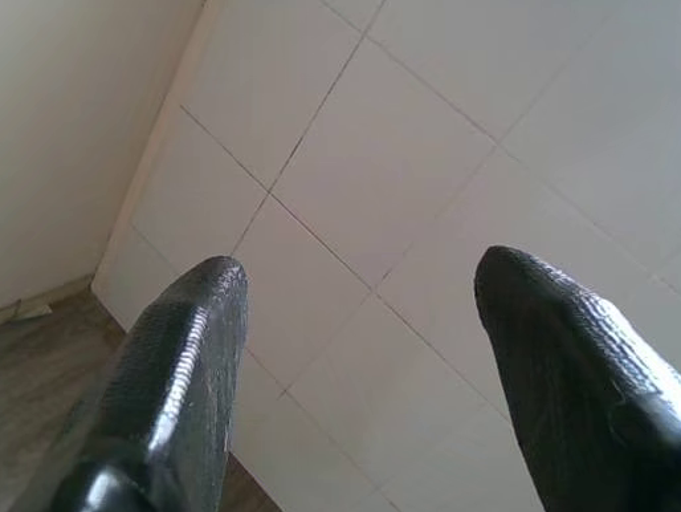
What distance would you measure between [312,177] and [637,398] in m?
0.649

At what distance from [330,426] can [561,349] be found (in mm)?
781

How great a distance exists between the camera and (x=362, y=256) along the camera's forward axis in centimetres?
69.4

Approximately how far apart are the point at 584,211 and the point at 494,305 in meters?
0.498

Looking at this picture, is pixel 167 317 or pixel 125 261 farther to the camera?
pixel 125 261

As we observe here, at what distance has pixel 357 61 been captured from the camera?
0.614 meters

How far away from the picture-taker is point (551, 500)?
7.5cm

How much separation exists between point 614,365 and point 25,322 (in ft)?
3.310

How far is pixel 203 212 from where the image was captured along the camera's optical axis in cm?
80.9

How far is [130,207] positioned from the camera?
0.880 metres

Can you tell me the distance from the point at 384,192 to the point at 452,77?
15.4 centimetres

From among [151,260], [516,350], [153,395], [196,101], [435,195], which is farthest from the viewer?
[151,260]

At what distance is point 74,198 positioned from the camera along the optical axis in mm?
783

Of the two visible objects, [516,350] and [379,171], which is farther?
[379,171]

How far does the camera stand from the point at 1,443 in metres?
0.777

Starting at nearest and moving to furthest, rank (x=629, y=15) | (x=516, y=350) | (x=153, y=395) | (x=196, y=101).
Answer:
(x=153, y=395), (x=516, y=350), (x=629, y=15), (x=196, y=101)

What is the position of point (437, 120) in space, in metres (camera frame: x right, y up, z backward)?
(0.107, 0.150, -0.588)

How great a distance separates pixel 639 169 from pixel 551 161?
77mm

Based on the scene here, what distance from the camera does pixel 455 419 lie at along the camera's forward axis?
70.7 centimetres

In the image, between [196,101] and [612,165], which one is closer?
[612,165]

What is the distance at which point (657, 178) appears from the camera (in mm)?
503

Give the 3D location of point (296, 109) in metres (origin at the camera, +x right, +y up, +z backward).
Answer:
(-0.057, 0.188, -0.677)

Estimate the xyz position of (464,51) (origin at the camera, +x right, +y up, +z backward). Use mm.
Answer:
(128, 213, -553)
